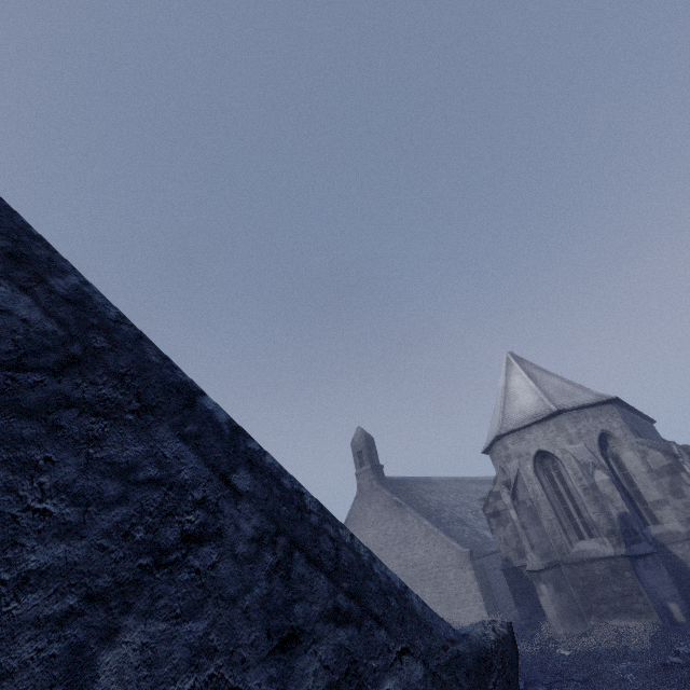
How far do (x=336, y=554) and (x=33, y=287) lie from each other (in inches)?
71.0

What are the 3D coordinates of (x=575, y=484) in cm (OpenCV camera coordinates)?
(930, 564, 1394)

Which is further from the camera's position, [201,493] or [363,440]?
[363,440]

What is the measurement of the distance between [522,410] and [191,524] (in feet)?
58.3

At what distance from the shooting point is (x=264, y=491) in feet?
5.26

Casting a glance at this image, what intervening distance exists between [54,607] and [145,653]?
31 centimetres

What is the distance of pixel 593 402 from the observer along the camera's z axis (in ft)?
49.2

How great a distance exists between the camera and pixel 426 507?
80.1ft

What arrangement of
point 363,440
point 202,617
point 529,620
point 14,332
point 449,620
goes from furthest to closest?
1. point 363,440
2. point 449,620
3. point 529,620
4. point 14,332
5. point 202,617

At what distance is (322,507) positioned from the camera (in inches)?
73.0

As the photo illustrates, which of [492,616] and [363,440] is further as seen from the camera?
[363,440]

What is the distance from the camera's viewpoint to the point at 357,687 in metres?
1.41

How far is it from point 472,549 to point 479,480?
63.3 feet

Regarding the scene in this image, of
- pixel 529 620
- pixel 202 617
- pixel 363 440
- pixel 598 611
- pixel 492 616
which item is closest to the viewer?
pixel 202 617

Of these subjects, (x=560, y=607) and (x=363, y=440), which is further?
(x=363, y=440)

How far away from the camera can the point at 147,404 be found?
4.88 feet

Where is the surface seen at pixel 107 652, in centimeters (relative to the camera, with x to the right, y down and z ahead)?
(-72, 93, 104)

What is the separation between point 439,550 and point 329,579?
22519 mm

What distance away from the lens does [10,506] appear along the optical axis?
1.08m

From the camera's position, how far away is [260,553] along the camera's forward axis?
1.45m

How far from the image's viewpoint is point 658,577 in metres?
10.9

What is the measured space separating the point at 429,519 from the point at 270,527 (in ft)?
79.9

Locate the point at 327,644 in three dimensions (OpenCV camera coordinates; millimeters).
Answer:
(-73, 1232, 1421)
